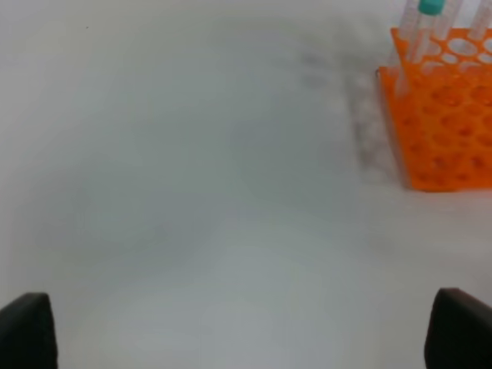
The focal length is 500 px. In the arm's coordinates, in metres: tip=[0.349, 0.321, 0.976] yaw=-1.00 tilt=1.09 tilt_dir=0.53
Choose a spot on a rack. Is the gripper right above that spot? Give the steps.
Rack: at (446, 125)
Going straight down, the gripper lands: below the image
Gap right in the image ≈ 0.202 m
Gap up in the image ≈ 0.279 m
Image right, in the arm's axes = (cos(yaw), sin(yaw)) = (cos(-1.00), sin(-1.00)) = (0.540, -0.841)
Image up, in the arm's axes = (-sin(yaw), cos(yaw)) = (0.841, 0.540)
Move = gap right · image right + gap up · image up = 0.202 · (0.540, -0.841) + 0.279 · (0.841, 0.540) = (0.344, -0.019) m
New position = tip + move = (0.349, 0.321) + (0.344, -0.019) = (0.693, 0.302) m
Length of the move = √(0.344² + (-0.019)²) = 0.345 m
Lined up (within 0.02 m)? 0.345 ≥ 0.02, so no
